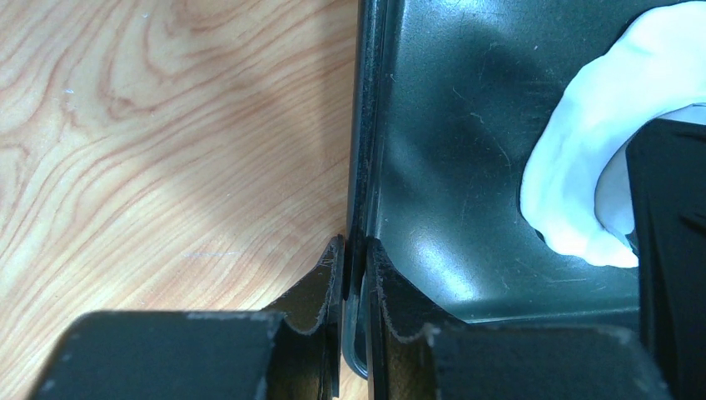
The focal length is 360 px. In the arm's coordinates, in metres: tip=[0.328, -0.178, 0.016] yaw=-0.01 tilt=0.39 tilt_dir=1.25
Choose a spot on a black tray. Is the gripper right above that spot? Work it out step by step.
Black tray: pixel (469, 64)
Spot straight below the gripper: (354, 235)
Offset right in the picture ≈ 0.038 m
Offset up in the picture ≈ 0.070 m
Picture right, in the arm's axes = (cos(yaw), sin(yaw)) = (cos(-0.01), sin(-0.01)) = (1.000, -0.010)
Picture up, in the arm's axes = (-sin(yaw), cos(yaw)) = (0.010, 1.000)
Move = offset right * picture right + offset up * picture up = 0.038 * (1.000, -0.010) + 0.070 * (0.010, 1.000) = (0.039, 0.070) m
New position = tip + move = (0.328, -0.178) + (0.039, 0.070) = (0.367, -0.108) m
Length of the move = sqrt(0.039^2 + 0.070^2) = 0.080 m
Lined up (within 0.02 m)? 0.080 >= 0.02, so no
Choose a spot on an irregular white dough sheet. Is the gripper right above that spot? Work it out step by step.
Irregular white dough sheet: pixel (640, 82)
Spot straight below the gripper: (354, 235)
Offset right in the picture ≈ 0.108 m
Offset up in the picture ≈ 0.064 m
Picture right, in the arm's axes = (cos(yaw), sin(yaw)) = (cos(-0.01), sin(-0.01)) = (1.000, -0.010)
Picture up, in the arm's axes = (-sin(yaw), cos(yaw)) = (0.010, 1.000)
Move = offset right * picture right + offset up * picture up = 0.108 * (1.000, -0.010) + 0.064 * (0.010, 1.000) = (0.109, 0.063) m
New position = tip + move = (0.328, -0.178) + (0.109, 0.063) = (0.437, -0.115) m
Length of the move = sqrt(0.109^2 + 0.063^2) = 0.126 m
Lined up (within 0.02 m)? 0.126 >= 0.02, so no
